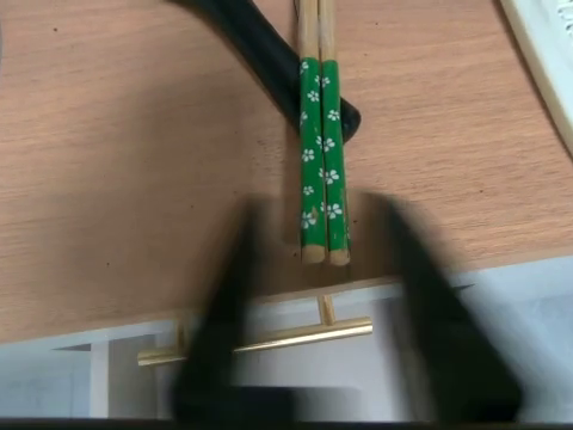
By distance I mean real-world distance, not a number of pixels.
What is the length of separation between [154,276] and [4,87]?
0.118m

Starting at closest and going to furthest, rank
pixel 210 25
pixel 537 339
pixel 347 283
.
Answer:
pixel 347 283, pixel 210 25, pixel 537 339

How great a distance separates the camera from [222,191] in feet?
0.540

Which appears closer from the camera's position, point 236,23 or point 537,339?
point 236,23

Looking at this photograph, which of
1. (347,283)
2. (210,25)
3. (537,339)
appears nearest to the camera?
(347,283)

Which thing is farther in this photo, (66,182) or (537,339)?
(537,339)

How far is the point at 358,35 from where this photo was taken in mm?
193

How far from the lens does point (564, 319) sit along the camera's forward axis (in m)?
0.853

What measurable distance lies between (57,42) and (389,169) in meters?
0.170

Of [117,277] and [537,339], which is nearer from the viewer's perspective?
[117,277]

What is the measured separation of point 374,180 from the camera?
0.164 meters

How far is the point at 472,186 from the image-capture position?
167 mm

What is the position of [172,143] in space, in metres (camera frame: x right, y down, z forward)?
(-0.050, -0.031, 0.173)

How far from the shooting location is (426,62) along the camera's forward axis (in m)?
0.187

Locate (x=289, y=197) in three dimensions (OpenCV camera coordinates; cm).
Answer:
(0.1, -0.7, 15.0)

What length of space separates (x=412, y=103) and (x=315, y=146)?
0.065m

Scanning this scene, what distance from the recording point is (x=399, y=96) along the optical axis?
0.596ft

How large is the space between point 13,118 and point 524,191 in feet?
0.756

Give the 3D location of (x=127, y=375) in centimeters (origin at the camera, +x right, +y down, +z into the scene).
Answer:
(-17.1, 17.2, 42.1)

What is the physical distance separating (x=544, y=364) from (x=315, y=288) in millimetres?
935

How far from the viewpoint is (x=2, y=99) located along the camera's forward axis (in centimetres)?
18.1

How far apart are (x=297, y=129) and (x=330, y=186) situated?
0.038 meters

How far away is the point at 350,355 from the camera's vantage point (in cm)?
53.0
